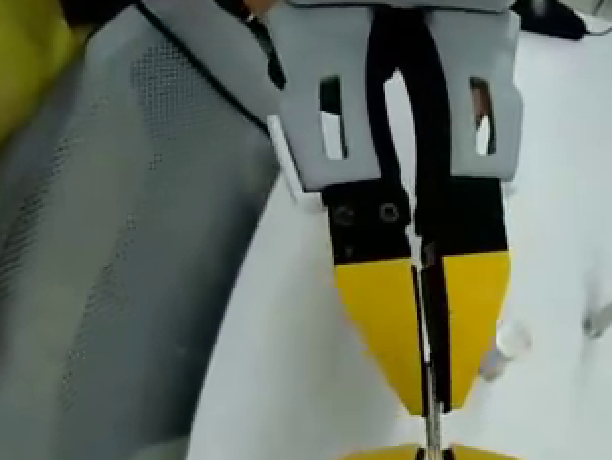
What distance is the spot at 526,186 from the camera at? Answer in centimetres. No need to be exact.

Roughly 29 cm.

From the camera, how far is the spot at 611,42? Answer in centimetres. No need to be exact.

Roughly 36 cm.

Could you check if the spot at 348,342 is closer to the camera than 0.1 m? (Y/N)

N.

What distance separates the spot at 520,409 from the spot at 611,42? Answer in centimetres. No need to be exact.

Roughly 43 cm.

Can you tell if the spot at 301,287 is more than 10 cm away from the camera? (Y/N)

Y.

